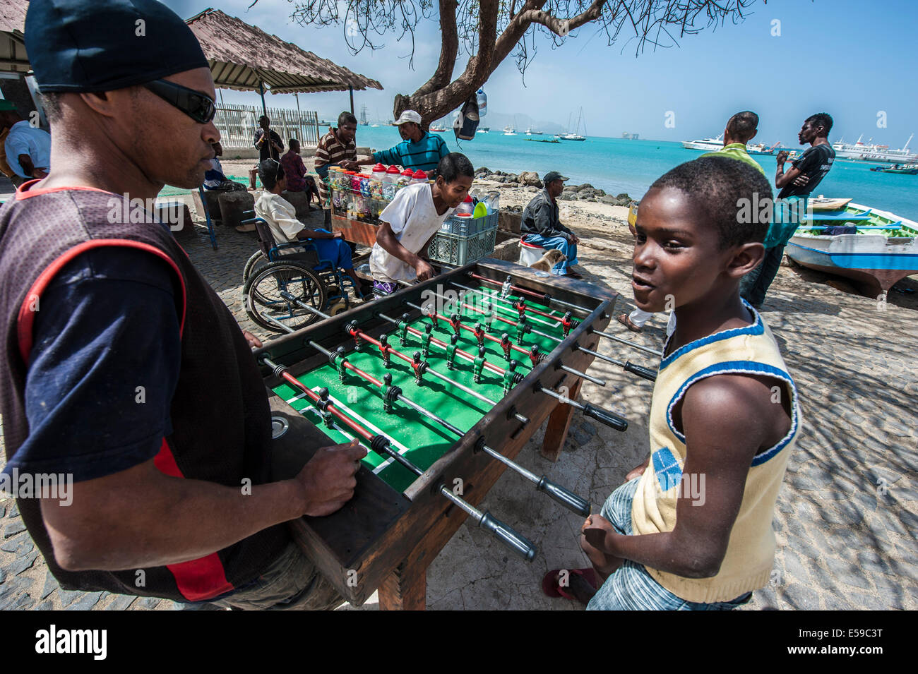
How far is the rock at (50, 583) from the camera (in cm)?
216.4
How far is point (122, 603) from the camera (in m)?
2.15
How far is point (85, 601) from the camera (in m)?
2.15
